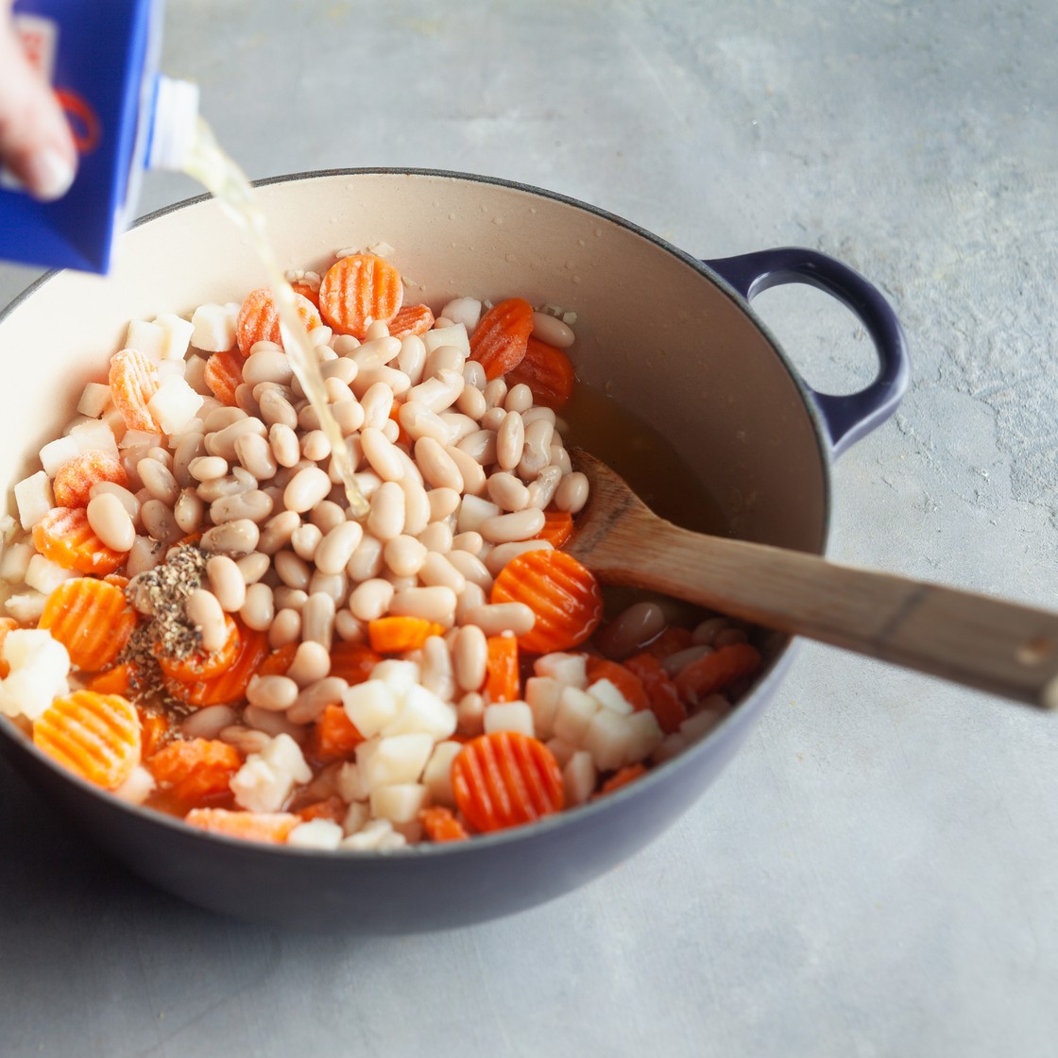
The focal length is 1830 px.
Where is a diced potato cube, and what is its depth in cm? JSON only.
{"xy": [393, 759], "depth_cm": 52.1}
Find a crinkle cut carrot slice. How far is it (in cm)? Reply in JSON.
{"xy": [245, 824], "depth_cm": 51.0}
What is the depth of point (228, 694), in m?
0.567
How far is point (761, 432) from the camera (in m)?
0.584
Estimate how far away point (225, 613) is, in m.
0.562
